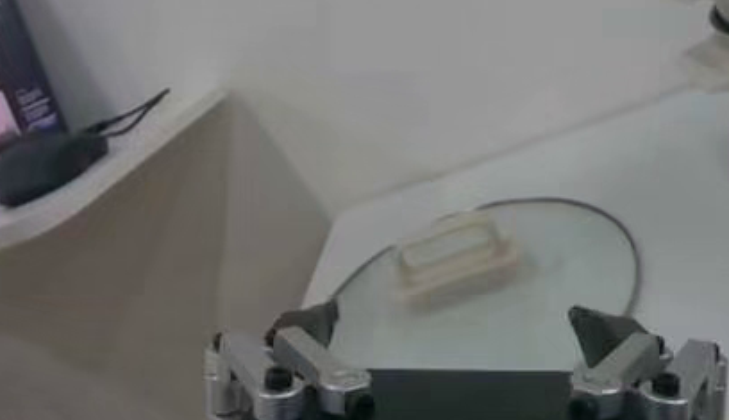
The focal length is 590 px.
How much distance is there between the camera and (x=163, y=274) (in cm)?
87.3

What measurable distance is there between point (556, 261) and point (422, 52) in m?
0.321

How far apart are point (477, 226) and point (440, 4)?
30.5 cm

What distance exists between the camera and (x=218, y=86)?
73.7 centimetres

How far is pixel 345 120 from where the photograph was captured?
2.388 feet

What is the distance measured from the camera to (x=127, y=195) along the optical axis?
82.6cm

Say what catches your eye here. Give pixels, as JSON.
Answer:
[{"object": "glass lid", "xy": [485, 268]}]

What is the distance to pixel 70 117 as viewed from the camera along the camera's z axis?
0.792m

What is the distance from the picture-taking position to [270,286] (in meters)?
0.853

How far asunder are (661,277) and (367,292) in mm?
261

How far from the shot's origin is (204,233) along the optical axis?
0.833 meters

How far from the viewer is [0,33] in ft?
2.330

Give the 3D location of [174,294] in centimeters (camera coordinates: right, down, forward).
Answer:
(-26.8, 11.8, 88.4)

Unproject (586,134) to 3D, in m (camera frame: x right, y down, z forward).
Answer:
(0.255, -0.086, 0.645)

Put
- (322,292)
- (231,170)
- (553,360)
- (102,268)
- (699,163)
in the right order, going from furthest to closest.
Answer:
(102,268)
(231,170)
(322,292)
(699,163)
(553,360)

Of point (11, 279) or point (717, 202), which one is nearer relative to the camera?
point (717, 202)

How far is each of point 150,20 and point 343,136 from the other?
0.266 m

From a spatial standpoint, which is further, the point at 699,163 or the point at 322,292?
the point at 322,292
